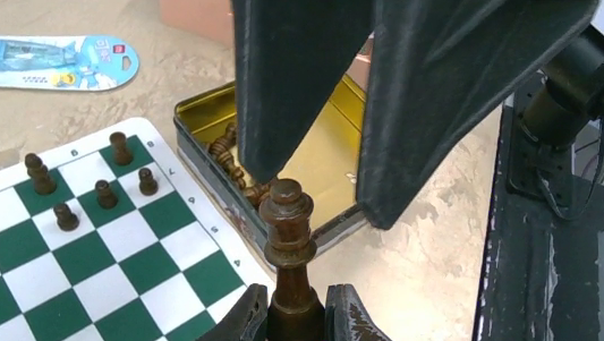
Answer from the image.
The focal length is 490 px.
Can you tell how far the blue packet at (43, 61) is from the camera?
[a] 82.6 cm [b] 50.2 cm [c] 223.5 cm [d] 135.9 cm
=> [b] 50.2 cm
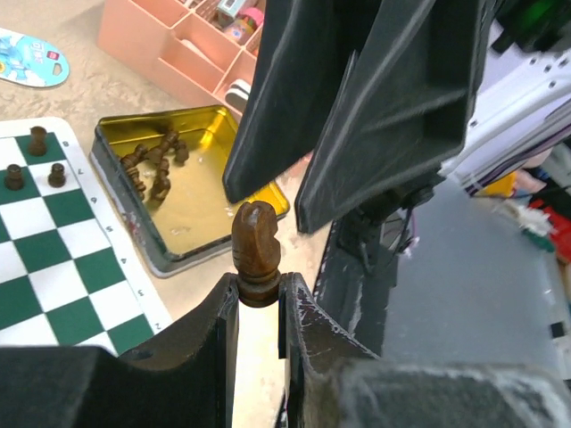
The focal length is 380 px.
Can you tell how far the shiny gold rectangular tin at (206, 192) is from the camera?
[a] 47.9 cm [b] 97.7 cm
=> [a] 47.9 cm
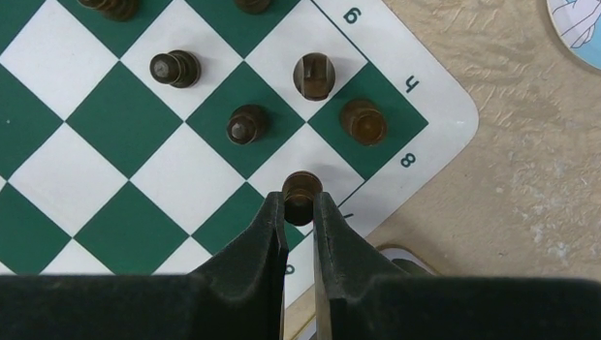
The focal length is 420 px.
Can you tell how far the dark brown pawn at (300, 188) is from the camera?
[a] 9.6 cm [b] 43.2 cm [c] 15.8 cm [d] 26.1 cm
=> [c] 15.8 cm
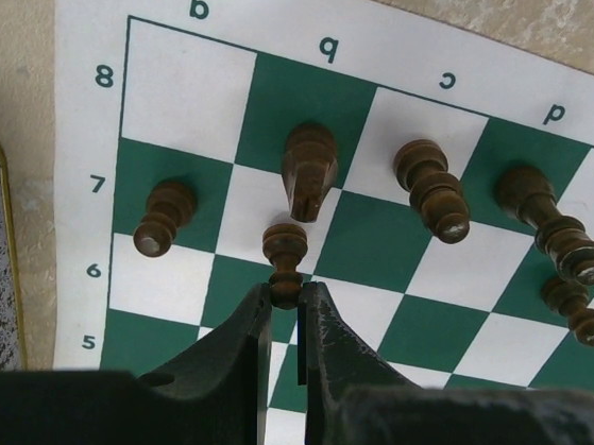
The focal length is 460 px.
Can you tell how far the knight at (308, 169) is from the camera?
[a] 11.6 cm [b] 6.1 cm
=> [a] 11.6 cm
